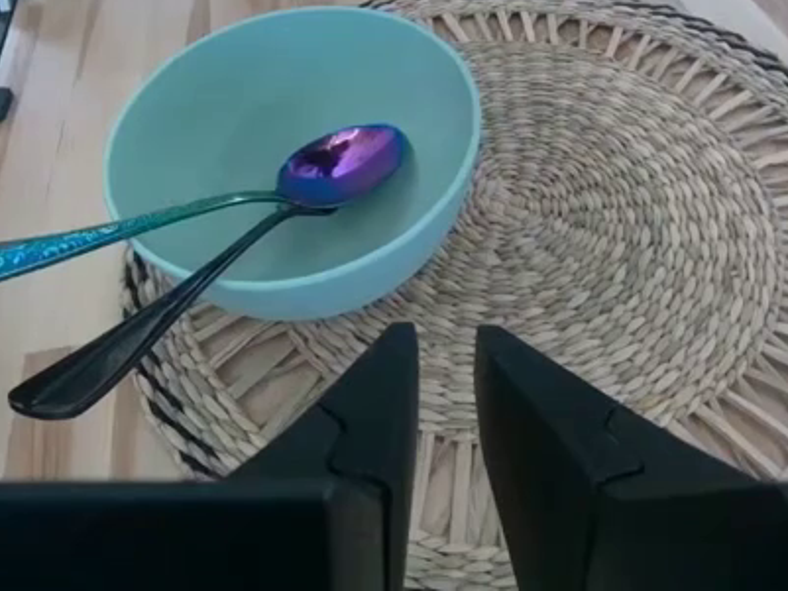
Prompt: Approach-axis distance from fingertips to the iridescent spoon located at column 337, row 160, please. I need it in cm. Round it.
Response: Roughly 18 centimeters ahead of the tips.

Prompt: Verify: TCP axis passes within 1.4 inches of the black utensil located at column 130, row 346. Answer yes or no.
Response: No

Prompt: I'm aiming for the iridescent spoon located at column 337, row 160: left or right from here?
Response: Easy: left.

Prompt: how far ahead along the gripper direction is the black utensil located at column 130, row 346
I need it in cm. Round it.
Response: Roughly 5 centimeters ahead of the tips.

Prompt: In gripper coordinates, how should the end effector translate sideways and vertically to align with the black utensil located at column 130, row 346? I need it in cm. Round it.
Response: You'd move 8 centimeters to the left and 3 centimeters down.

